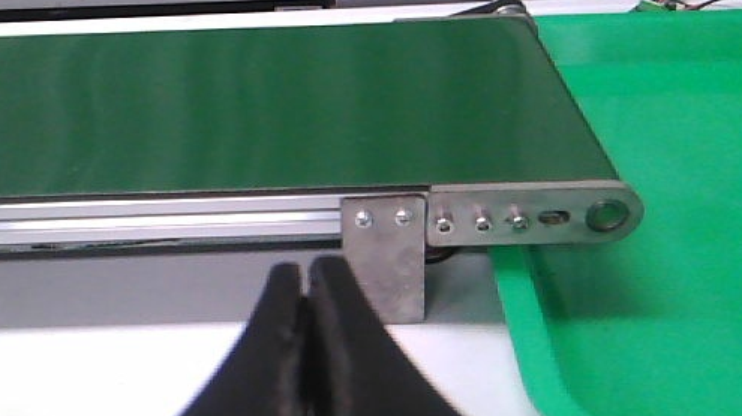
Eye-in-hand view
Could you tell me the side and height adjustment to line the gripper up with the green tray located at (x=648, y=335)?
right by 5 in and down by 5 in
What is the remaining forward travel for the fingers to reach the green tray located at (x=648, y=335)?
about 6 in
